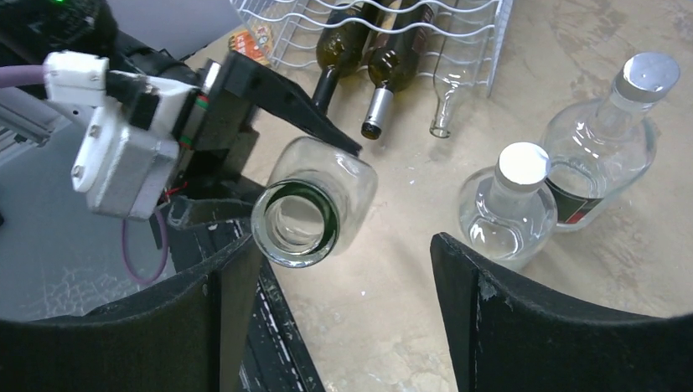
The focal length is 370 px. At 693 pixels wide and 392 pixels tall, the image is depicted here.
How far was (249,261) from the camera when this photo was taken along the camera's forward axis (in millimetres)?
132

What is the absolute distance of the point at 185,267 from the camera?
0.539m

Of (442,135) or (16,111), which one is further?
(16,111)

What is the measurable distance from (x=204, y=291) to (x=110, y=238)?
61.8cm

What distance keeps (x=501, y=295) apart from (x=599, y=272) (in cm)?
41.8

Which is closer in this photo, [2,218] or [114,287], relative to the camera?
[114,287]

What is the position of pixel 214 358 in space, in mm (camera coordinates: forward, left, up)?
(98, 36, -44)

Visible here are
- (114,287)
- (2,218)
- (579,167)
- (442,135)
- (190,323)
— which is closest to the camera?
(190,323)

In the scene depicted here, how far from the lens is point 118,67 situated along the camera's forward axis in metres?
0.227

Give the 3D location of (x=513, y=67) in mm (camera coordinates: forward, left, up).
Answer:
(535, -246, 190)

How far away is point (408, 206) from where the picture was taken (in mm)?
497

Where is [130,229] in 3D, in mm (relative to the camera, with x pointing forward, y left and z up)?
(594, 354, -54)

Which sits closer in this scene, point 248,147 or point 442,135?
point 248,147

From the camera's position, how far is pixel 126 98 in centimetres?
15.3

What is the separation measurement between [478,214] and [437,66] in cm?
27.5

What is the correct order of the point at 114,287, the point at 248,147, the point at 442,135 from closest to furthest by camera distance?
the point at 248,147 → the point at 442,135 → the point at 114,287

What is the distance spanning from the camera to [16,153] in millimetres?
738

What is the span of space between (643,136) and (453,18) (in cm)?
37.2

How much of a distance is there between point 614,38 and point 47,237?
3.151ft

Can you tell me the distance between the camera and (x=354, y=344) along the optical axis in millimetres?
446

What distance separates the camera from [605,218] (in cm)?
42.8

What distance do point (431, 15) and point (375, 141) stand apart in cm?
20.1

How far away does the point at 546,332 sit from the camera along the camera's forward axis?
2.48 inches
